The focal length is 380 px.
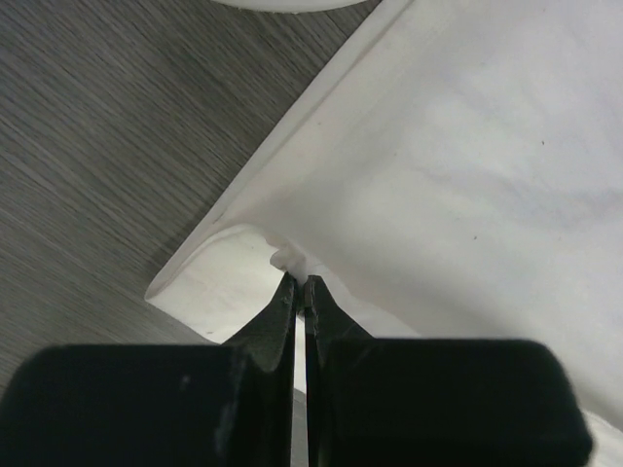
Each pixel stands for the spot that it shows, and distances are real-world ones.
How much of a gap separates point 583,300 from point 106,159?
314 mm

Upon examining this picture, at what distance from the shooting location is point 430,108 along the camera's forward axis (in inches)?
7.86

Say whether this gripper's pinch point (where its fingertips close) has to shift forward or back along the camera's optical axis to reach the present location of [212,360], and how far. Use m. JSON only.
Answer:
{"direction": "back", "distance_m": 0.116}

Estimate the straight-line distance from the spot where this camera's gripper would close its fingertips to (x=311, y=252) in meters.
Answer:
0.071

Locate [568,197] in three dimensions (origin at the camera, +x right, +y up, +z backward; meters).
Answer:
(0.157, 0.024, -0.233)

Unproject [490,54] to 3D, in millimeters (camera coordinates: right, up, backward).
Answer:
(91, 93, -194)

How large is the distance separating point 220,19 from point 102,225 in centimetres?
11.7

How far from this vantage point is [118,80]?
0.568 ft

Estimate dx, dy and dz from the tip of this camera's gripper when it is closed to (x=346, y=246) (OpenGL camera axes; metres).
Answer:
(0.023, 0.012, -0.073)

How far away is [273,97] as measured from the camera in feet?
0.611

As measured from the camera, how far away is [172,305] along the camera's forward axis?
220 millimetres

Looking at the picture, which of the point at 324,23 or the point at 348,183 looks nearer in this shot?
the point at 324,23

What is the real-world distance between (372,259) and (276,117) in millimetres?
98

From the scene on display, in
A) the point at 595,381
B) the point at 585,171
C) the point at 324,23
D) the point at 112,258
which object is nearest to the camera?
the point at 324,23

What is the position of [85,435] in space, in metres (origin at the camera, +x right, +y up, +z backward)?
(-0.017, -0.015, -0.029)

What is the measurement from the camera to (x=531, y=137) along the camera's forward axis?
0.214 metres

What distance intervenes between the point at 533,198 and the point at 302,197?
142 mm

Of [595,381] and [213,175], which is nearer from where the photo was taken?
[213,175]

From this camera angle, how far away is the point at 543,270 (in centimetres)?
25.1

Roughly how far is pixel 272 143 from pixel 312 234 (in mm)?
55

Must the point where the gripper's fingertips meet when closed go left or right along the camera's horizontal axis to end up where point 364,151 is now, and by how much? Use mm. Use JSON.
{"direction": "right", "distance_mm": 31}

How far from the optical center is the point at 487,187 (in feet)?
0.728

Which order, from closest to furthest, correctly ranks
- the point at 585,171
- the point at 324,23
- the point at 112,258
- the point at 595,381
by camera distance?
the point at 324,23, the point at 112,258, the point at 585,171, the point at 595,381

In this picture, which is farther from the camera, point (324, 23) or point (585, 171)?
point (585, 171)

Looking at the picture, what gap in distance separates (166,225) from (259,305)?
0.070 meters

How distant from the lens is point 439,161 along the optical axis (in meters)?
0.212

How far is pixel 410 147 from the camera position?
206mm
